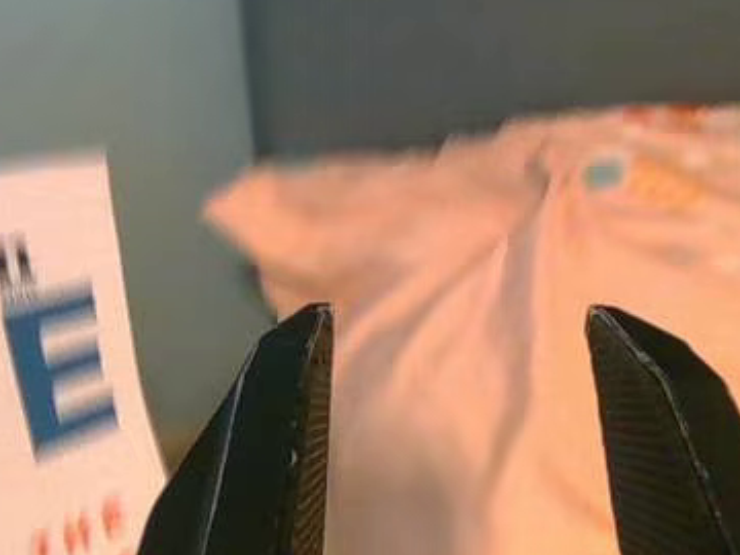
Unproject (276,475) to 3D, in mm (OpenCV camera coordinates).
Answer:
(-8, 18, 78)

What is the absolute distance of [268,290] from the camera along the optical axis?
595mm

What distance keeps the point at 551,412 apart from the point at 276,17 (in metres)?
0.30

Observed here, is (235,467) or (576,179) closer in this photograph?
(235,467)

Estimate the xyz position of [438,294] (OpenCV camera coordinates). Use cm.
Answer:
(4.3, 1.0, 51.0)

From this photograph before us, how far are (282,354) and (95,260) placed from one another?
0.14m

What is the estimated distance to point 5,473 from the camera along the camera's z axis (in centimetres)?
21.0

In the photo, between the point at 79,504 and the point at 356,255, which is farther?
the point at 356,255

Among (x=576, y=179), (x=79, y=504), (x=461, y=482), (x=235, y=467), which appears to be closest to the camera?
(x=235, y=467)

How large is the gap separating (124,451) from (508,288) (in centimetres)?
30.3

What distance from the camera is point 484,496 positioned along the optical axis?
430mm

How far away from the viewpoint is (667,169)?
55.3cm

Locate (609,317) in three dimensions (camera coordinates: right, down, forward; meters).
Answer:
(0.030, 0.005, 0.105)

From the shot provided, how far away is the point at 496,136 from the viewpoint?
0.59 m

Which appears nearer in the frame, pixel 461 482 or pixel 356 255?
pixel 461 482

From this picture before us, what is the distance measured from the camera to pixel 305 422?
8.6 centimetres

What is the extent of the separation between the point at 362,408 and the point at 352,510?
0.199ft

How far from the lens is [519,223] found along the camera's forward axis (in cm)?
52.2

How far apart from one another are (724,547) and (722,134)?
580 mm

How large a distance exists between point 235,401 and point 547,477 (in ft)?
1.21

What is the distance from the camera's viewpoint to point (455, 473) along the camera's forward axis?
437mm

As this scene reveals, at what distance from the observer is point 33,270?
208mm

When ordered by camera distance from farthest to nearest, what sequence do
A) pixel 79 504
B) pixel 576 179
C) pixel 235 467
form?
pixel 576 179 → pixel 79 504 → pixel 235 467
